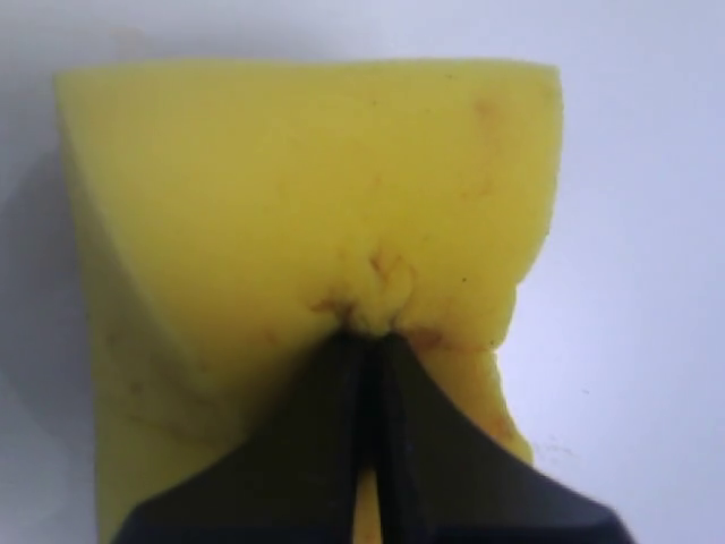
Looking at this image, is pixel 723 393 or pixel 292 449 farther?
pixel 723 393

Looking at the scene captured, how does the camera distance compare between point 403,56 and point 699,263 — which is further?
point 699,263

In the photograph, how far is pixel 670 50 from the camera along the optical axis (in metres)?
0.210

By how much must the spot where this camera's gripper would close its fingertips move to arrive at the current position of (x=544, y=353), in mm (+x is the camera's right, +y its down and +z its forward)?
(61, 2, 72)

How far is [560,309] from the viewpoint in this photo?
7.64 inches

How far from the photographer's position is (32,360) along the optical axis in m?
0.135

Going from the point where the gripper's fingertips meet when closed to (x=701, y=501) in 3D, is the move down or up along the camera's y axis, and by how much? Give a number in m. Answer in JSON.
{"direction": "down", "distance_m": 0.065}

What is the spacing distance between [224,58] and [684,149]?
17.2cm

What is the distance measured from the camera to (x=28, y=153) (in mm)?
135

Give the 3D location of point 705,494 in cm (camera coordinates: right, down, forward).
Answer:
(13.5, 9.6, 22.1)

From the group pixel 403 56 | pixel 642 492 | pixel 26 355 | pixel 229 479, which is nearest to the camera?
pixel 229 479

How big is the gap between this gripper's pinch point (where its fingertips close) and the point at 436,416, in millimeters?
40

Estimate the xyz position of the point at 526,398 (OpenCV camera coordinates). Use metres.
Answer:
(0.056, 0.050, 0.189)

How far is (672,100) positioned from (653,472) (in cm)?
13.9

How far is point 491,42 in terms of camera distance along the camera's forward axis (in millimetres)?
181

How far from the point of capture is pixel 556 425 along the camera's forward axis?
0.195m

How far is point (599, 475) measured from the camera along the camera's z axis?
0.662 ft

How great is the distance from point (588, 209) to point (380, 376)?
0.426 feet

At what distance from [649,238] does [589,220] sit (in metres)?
0.029

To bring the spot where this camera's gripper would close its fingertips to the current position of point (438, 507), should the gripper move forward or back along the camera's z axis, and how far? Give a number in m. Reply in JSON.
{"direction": "back", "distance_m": 0.064}

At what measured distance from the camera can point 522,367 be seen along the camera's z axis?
189 millimetres

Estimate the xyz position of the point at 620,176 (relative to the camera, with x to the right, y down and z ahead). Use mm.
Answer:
(93, -27, 203)

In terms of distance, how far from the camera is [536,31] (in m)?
0.188

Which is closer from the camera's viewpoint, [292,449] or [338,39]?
[292,449]

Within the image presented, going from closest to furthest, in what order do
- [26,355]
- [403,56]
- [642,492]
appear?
[26,355] → [403,56] → [642,492]

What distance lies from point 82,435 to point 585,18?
0.201 meters
